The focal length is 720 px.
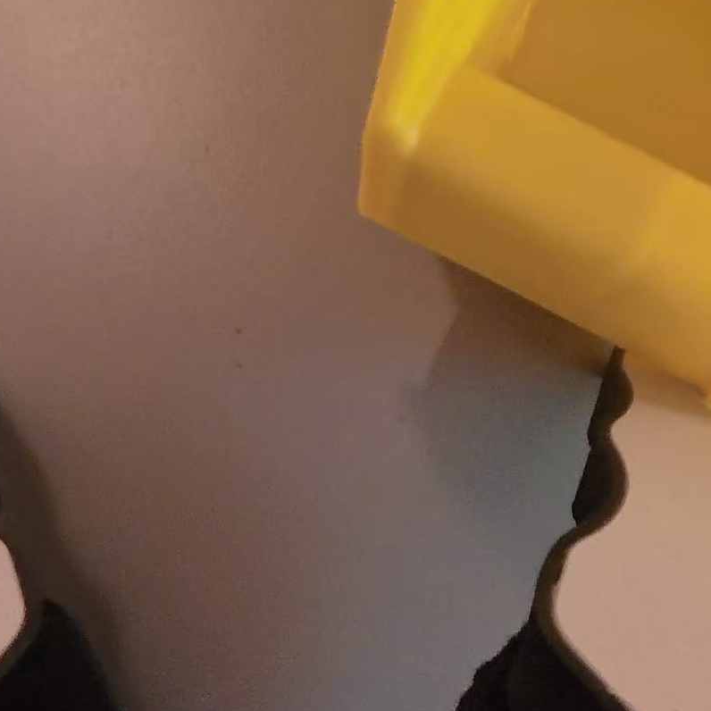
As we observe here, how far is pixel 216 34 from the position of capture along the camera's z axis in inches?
6.04

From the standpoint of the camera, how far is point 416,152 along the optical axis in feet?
0.315

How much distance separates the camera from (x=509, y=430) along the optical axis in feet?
0.463

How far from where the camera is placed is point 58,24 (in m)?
0.150

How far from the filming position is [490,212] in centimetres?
10.0

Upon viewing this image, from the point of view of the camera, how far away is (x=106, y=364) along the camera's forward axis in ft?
0.443
